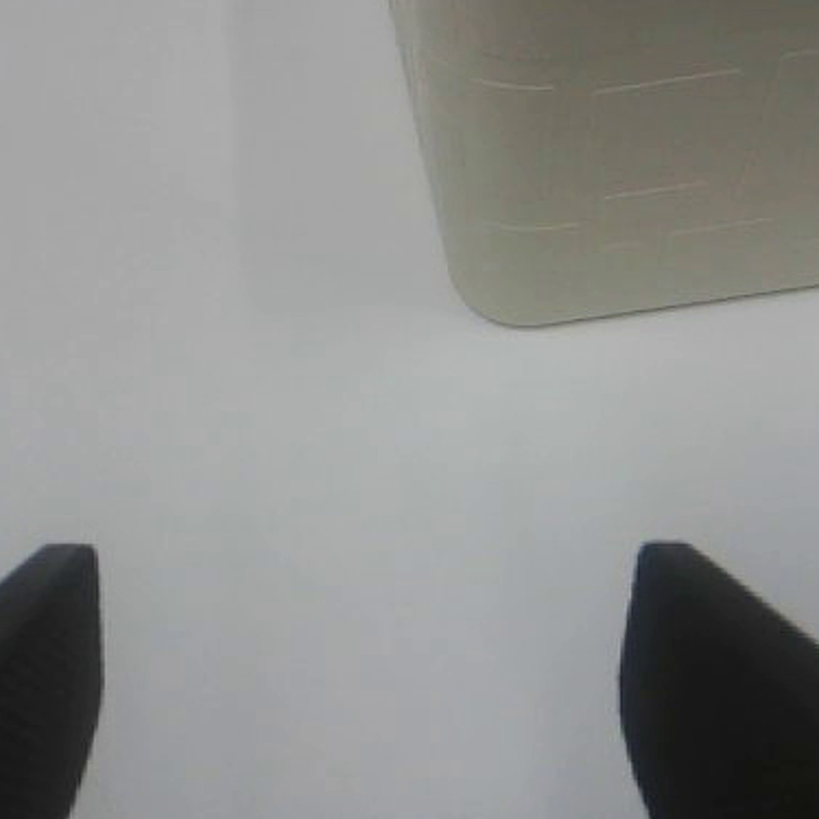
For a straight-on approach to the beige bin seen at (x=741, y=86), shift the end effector 122 mm to the right and 24 mm up.
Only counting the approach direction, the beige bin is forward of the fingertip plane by 241 mm.
